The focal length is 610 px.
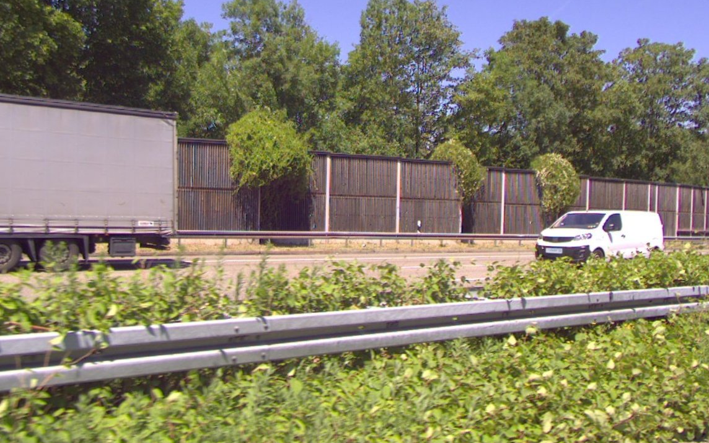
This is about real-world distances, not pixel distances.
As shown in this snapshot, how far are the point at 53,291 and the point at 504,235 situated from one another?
3476 cm

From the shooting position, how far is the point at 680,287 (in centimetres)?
754

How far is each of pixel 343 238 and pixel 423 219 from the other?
16.0ft

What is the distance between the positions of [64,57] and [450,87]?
3032cm

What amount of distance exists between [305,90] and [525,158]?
50.6 ft

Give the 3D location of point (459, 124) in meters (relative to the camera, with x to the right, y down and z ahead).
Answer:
(6.04, -5.45, 36.66)

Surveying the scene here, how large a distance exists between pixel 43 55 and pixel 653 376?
23.5 feet

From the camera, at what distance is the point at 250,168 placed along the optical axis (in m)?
24.4

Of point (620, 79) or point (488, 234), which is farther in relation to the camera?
point (620, 79)

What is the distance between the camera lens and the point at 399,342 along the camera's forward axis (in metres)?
4.99

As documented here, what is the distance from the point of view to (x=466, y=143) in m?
37.9

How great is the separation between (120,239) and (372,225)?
76.8 ft

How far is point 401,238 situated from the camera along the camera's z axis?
31498 mm

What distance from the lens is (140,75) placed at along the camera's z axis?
25.8m

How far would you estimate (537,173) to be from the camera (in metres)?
37.3

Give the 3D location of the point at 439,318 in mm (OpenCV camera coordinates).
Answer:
(690, 780, 5220)

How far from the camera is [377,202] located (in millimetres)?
30971

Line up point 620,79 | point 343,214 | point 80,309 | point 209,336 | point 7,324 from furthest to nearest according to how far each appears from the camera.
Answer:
point 620,79 → point 343,214 → point 209,336 → point 80,309 → point 7,324

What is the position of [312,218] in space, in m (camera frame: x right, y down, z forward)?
(-2.08, -0.13, 29.17)

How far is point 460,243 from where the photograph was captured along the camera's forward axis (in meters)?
31.1

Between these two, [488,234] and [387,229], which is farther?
[488,234]

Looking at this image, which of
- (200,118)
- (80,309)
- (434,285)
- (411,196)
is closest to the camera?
(80,309)

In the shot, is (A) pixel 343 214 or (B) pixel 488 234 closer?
(A) pixel 343 214
